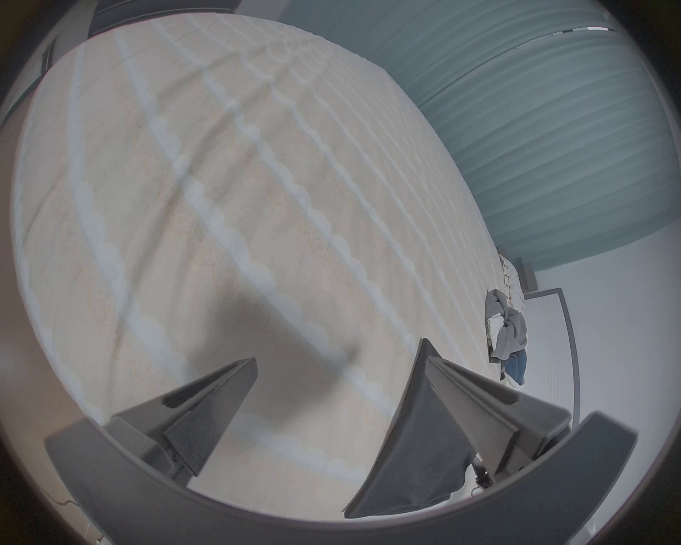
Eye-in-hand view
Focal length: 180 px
Q1. Report the depth value at the surface at <247, 151>. I need it in m. Round it. Answer in JSON.
A1. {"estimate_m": 0.13}

Q2. 0.05 metres — is the surface at <193, 253> closer than that to the camera? Answer in JSON.
A2. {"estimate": false}

Q3. i need the depth for the surface at <272, 162>
I need it in m. Round it. Answer in JSON.
A3. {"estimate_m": 0.14}

Q4. Compute the norm of the vector from the surface at <244, 334> to the surface at <247, 151>. I need it in m. Round it. Answer in JSON.
A4. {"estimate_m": 0.15}

Q5. The surface at <244, 334> and the surface at <226, 378>: which of them is farther from the lens? Answer in JSON.
A5. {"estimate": "surface at <244, 334>"}

